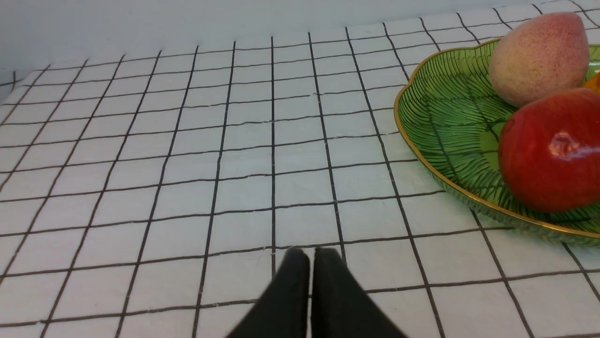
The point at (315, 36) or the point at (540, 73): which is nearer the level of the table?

point at (315, 36)

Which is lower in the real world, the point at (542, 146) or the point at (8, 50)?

point at (8, 50)

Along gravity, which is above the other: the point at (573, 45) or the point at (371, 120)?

point at (573, 45)

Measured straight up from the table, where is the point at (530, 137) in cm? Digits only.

6.2

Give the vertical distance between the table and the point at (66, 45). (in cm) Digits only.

2.1

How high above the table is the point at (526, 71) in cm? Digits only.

4.9

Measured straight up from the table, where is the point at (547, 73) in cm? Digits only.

4.8

